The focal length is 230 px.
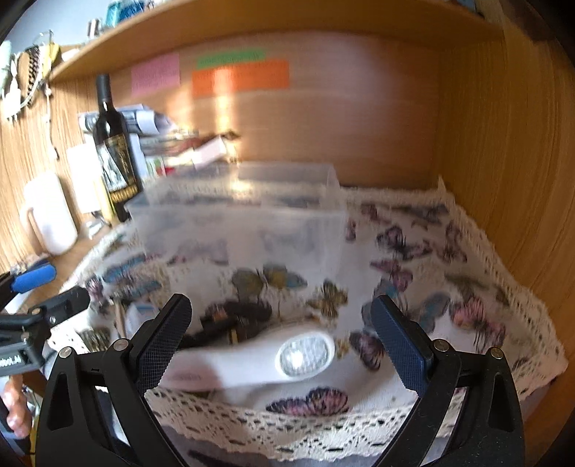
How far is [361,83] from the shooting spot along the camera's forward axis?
35.1 cm

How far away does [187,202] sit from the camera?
0.384 metres

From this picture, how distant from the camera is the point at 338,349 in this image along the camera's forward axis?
166 mm

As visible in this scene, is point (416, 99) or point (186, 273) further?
point (416, 99)

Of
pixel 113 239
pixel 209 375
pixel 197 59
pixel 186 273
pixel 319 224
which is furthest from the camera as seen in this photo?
pixel 197 59

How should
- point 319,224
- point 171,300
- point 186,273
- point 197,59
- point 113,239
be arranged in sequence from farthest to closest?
point 197,59
point 113,239
point 186,273
point 319,224
point 171,300

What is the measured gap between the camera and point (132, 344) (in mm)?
61

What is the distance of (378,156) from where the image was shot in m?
0.429

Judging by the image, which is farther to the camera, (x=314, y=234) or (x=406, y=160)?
(x=406, y=160)

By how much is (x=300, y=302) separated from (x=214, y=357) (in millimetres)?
103

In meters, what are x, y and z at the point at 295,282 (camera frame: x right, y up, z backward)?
(0.008, -0.050, -0.232)

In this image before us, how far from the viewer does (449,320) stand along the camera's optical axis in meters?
0.161

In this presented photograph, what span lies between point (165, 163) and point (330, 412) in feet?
1.446

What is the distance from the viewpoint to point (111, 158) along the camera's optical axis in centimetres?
28.2

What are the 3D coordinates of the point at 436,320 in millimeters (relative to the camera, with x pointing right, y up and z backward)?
(133, -76, -159)

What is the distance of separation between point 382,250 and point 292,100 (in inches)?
12.75

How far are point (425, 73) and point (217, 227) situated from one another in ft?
1.583

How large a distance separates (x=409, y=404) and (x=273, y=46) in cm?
54.1

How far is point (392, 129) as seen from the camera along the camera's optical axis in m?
0.392

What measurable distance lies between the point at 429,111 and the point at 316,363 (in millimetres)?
490

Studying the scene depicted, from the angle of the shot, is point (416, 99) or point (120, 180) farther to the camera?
point (416, 99)

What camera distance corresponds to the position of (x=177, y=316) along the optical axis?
0.296ft

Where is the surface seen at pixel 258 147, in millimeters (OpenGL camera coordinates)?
(-59, 180, -450)
